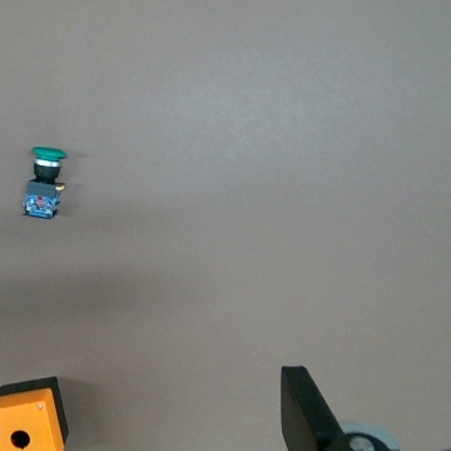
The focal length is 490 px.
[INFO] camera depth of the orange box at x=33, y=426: 0.53 m.
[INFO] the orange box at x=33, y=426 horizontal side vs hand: Left.
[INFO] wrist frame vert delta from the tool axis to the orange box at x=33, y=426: 0.23 m down.
